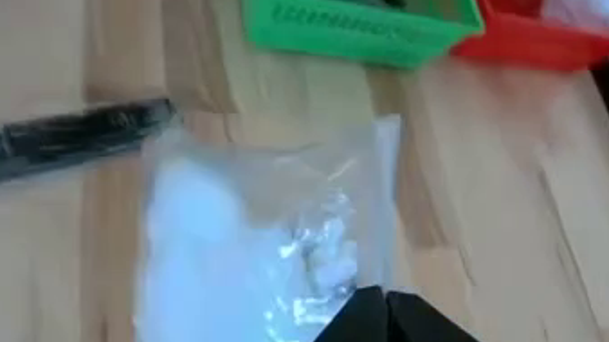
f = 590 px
<question>Let me know the depth of the point at (472, 252). Give it in centimeters. Number only.</question>
<answer>35.6</answer>
<question>Let me know the depth of the point at (63, 67). Give it in centimeters. Number only.</question>
<answer>31.9</answer>
<question>Let me know the depth of the point at (258, 20). Give it in centimeters. Number only.</question>
<answer>34.9</answer>
<question>Let me know the depth of the point at (523, 173). Give it in centimeters. Number only.</question>
<answer>40.7</answer>
<question>Let me know the depth of the point at (103, 83). Give it in centimeters. Number only.</question>
<answer>32.2</answer>
<question>Let me know the depth of the point at (499, 263). Give it in centimeters. Number only.</question>
<answer>35.9</answer>
